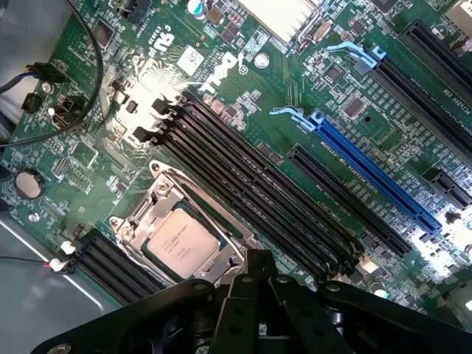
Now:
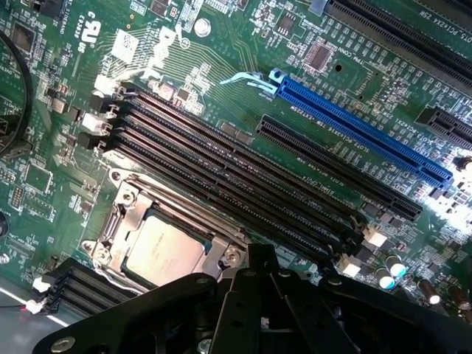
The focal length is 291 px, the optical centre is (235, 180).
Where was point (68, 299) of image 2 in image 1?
[85, 264]
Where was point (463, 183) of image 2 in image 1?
[449, 234]
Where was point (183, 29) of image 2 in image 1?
[244, 57]
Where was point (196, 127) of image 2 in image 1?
[237, 141]
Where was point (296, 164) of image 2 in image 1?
[314, 190]
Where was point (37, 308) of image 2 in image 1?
[59, 267]
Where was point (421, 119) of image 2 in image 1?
[426, 175]
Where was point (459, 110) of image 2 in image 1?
[458, 175]
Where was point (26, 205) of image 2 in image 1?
[67, 175]
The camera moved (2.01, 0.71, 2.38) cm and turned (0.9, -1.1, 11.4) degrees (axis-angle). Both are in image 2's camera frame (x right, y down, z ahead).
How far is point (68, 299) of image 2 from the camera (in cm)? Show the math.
Match in image 1: (85, 264)
Lens distortion: small
Corrected for the turn = (85, 264) rotated by (-0.9, 1.1, -11.4) degrees = (111, 296)
Parallax in x = 111 - 68 = 43 px
Pixels from centre = 111 - 235 = -124 px
Depth = (focal length · move right - pixels from centre · move ahead) / parallax = (291 · 2.01 - (-124) · 2.38) / 43 = (584.91 - (-295.12)) / 43 = 880.03 / 43 = 20.5 cm
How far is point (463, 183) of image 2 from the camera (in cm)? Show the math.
Match in image 1: (449, 234)
Lens distortion: small
Corrected for the turn = (449, 234) rotated by (-0.9, 1.1, -11.4) degrees = (465, 195)
Parallax in y = 195 - 183 = 12 px
Pixels from centre = 195 - 180 = 15 px
Depth = (focal length · move down - pixels from centre · move ahead) / parallax = (291 · 0.71 - 15 · 2.38) / 12 = (206.61 - 35.7) / 12 = 170.91 / 12 = 14.2 cm
